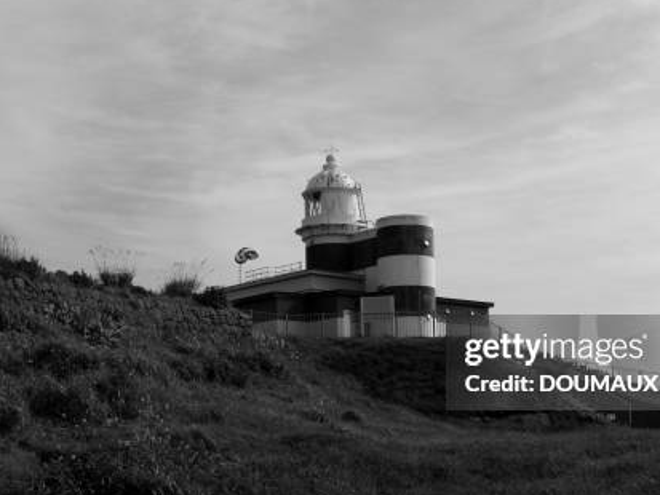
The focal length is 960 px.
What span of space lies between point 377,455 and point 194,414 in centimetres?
397

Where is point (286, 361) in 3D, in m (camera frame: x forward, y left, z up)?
(30.81, 1.38, -3.67)

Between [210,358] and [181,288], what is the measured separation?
7258mm

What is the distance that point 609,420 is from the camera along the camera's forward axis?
31517 millimetres

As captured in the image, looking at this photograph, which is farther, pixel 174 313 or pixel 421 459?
pixel 174 313

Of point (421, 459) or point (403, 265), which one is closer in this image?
point (421, 459)

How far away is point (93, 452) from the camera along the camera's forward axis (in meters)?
14.0

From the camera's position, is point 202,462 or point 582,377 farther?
point 582,377

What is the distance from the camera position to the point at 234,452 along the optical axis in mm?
17001

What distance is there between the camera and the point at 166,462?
573 inches

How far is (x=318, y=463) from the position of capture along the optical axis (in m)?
17.7

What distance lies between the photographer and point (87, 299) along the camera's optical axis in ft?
83.9

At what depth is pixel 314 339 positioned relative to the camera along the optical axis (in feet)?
116

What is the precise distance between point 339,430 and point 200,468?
6.99 metres

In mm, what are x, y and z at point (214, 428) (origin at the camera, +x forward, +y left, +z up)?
(18722, 2235, -3529)

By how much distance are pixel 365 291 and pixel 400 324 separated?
152 inches

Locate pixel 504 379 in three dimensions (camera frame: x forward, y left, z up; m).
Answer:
(34.05, -6.21, -4.71)

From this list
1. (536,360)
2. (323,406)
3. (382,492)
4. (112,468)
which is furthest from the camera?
(536,360)

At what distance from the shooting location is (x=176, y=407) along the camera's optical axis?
20.1m

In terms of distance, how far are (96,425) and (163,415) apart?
2415 mm

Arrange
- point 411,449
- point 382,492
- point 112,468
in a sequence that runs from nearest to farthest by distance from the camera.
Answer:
point 112,468 → point 382,492 → point 411,449

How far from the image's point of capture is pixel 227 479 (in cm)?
1489

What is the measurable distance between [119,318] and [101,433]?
10.3 metres
